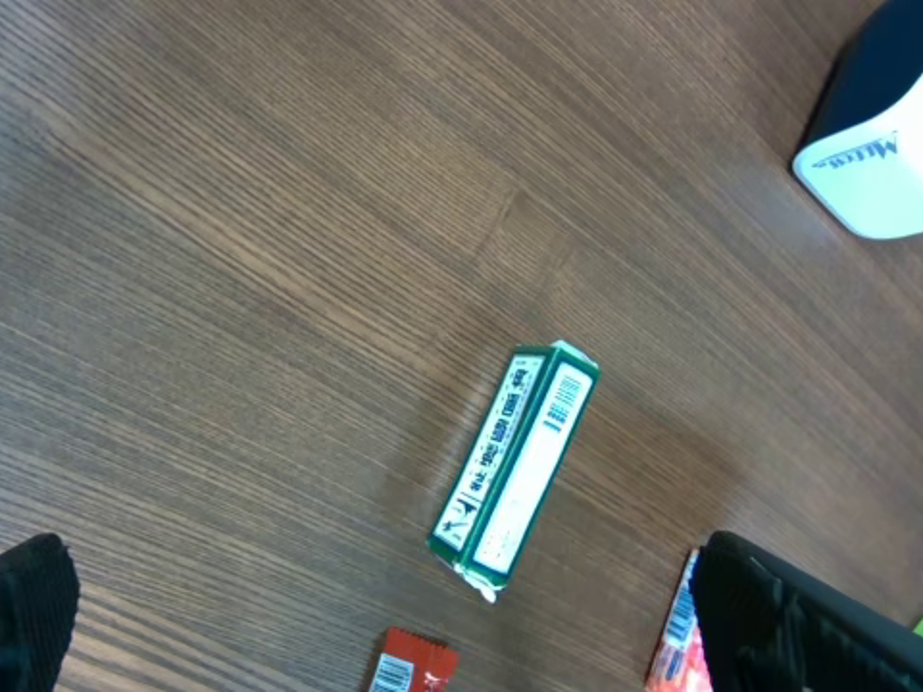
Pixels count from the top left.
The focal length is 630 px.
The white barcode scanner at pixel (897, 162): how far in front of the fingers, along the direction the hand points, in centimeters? Roughly 24.6cm.
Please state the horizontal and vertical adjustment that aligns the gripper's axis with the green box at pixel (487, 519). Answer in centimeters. It's 3.8cm to the right and 9.0cm down.
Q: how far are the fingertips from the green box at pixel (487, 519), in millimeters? Looks like 149mm.
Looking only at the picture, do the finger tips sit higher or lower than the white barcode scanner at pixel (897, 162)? The finger tips are lower in the picture.
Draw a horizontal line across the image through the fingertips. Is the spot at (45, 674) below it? Yes.
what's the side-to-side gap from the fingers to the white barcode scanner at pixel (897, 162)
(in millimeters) Probably 253mm to the right.
